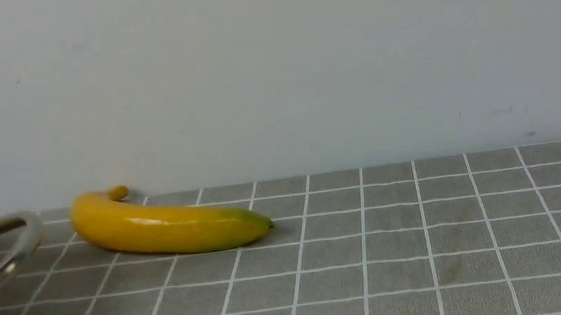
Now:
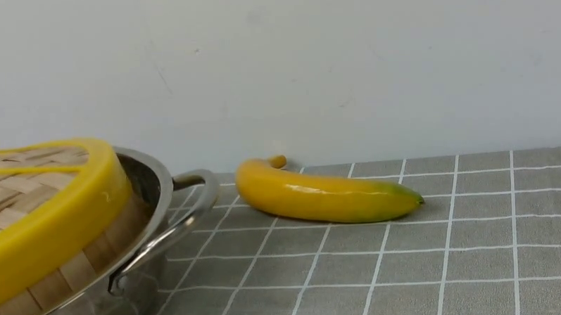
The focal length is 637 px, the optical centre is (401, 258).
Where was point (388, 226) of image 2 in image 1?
[238, 252]
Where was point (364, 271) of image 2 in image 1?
[213, 301]
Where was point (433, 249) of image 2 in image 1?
[284, 273]
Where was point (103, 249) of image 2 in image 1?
out of view
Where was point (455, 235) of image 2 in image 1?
[306, 256]
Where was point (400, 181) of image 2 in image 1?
[251, 205]
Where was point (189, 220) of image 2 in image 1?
[10, 267]
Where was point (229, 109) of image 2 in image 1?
[59, 141]
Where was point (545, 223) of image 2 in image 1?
[392, 238]
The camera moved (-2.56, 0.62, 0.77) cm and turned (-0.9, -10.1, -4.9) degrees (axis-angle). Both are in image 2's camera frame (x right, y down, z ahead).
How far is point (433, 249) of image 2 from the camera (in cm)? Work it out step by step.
In image 1: (284, 273)
Lens distortion: small
With the camera's turn undone = (284, 273) rotated by (0.9, 10.1, 4.9) degrees = (397, 258)
Parallax in x = 397 − 433 = -36 px
Pixels from centre = 397 − 401 = -4 px
Depth = (focal length × move right − pixels from centre × move ahead) ÷ parallax = (637 × (-2.56) − (-4) × 0.77) ÷ (-36) = (-1630.72 − (-3.08)) ÷ (-36) = -1627.64 ÷ (-36) = 45.2 cm
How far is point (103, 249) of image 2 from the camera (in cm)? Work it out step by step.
In image 1: out of view, so can't triangulate
Depth ≈ 37.3 cm
